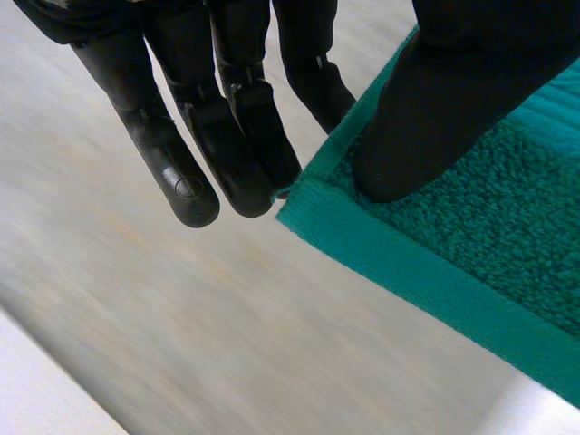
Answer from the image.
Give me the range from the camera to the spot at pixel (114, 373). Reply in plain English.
From the viewpoint of this photo, the spot at pixel (114, 373) is 53.4 centimeters away.
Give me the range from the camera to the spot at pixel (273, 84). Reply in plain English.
From the viewpoint of this photo, the spot at pixel (273, 84) is 56.0 centimeters away.
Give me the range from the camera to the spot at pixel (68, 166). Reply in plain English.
From the viewpoint of this photo, the spot at pixel (68, 166) is 58.1 centimeters away.
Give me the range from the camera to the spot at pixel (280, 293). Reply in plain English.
From the viewpoint of this photo, the spot at pixel (280, 293) is 52.2 centimeters away.
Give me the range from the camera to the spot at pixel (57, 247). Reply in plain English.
From the viewpoint of this photo, the spot at pixel (57, 247) is 56.7 centimeters away.
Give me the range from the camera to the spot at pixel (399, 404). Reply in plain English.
From the viewpoint of this photo, the spot at pixel (399, 404) is 48.8 centimeters away.
